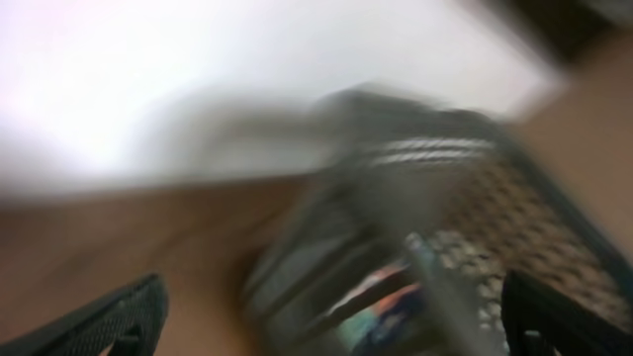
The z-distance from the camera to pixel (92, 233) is 31.8 cm.
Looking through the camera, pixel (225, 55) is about 33.0 cm away.
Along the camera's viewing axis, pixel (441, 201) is 57.3 cm out.
